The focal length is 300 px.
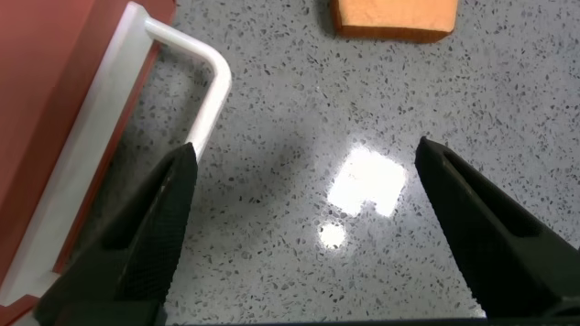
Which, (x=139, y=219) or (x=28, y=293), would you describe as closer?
(x=139, y=219)

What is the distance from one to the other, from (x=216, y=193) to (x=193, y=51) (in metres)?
0.090

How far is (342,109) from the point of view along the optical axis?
0.206 meters

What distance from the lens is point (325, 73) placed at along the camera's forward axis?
0.204m

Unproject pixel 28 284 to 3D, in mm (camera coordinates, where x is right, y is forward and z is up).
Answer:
(-126, 139, -59)

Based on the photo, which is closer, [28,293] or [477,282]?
[477,282]

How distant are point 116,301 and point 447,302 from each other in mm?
237

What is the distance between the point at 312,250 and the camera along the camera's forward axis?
20.6 cm

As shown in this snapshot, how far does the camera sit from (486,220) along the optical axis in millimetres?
82

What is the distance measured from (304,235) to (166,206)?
13.0 centimetres

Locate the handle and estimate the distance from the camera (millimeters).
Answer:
[211, 104], 150 millimeters

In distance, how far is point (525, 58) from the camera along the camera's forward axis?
0.226 m

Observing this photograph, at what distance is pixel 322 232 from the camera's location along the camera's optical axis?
0.679 ft

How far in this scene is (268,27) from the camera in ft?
0.646

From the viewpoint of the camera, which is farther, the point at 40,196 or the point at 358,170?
the point at 358,170

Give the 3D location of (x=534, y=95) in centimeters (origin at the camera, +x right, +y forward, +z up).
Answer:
(18.8, 22.8, 5.2)

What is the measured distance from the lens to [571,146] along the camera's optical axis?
235 mm

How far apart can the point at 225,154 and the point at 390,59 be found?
0.133 m
